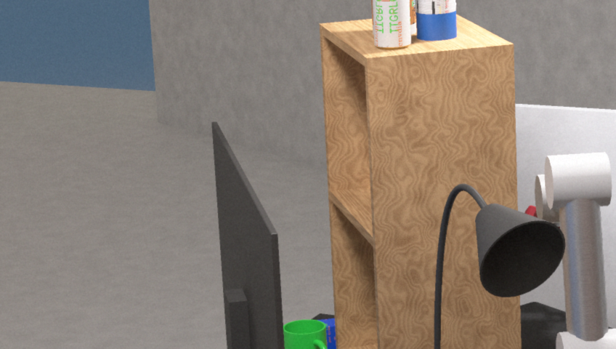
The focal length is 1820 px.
the surface at [457, 277] camera distance - 2.70 metres.
the surface at [455, 252] depth value - 2.69 metres.
more distant: the surface at [500, 330] or the surface at [615, 222] - The surface at [615, 222].
the surface at [574, 305] observed depth - 2.61 metres.
the surface at [496, 348] camera distance - 2.74 metres.
